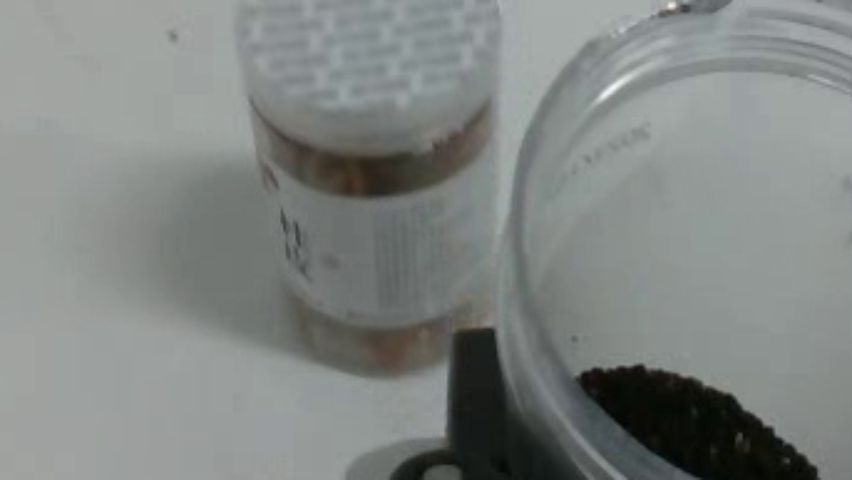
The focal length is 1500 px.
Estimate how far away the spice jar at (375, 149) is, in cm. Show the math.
True size ≈ 5.8 cm
Endpoints: (257, 149), (493, 149)
Apparent size = 493 - 257 = 236 px
Distance = focal length × true size / apparent size = 1500 × 5.8 / 236 = 36.9 cm
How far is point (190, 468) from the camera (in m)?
0.414
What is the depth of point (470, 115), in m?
0.358
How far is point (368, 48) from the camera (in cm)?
35.0
